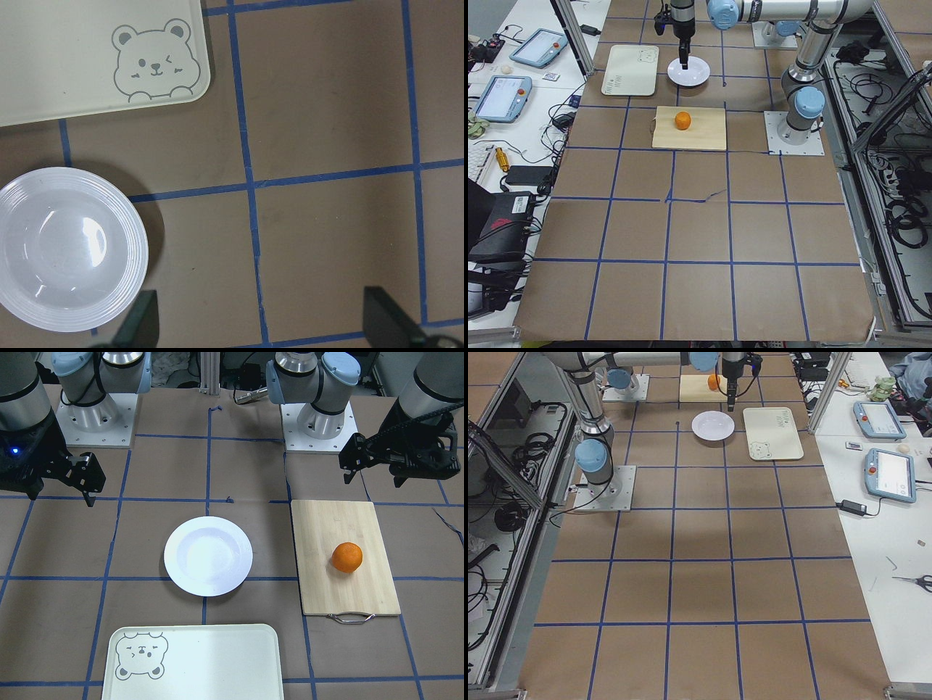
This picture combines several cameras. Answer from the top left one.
The gap from the gripper tips to the tray at (72, 58) is around 16.5 inches.
The left-right offset of the round plate at (139, 254) with respect to the end effector is 5.5 inches to the left.
Only counting the approach direction, the round plate at (139, 254) is forward of the fingertip plane by 11.1 inches.
